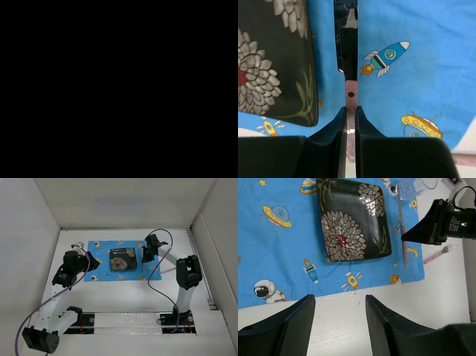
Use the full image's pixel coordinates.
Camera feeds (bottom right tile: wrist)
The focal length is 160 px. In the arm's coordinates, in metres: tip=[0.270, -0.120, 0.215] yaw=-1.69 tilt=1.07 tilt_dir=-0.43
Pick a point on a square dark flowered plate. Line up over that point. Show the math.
Square dark flowered plate: pixel (352, 217)
Where the gripper would land: (293, 297)
Offset right in the picture ≈ 0.135 m
Offset up in the picture ≈ 0.194 m
Picture right, in the arm's axes = (cos(yaw), sin(yaw)) = (cos(-1.69), sin(-1.69)) = (-0.119, -0.993)
Picture up, in the arm's axes = (-sin(yaw), cos(yaw)) = (0.993, -0.119)
Move = offset right × picture right + offset up × picture up = 0.135 × (-0.119, -0.993) + 0.194 × (0.993, -0.119) = (0.177, -0.157) m
Target = tip + move = (0.270, -0.120) + (0.177, -0.157) = (0.447, -0.277) m
Length of the move = √(0.177² + (-0.157)²) = 0.237 m
Lined up already (within 0.02 m)? 0.237 ≥ 0.02, so no
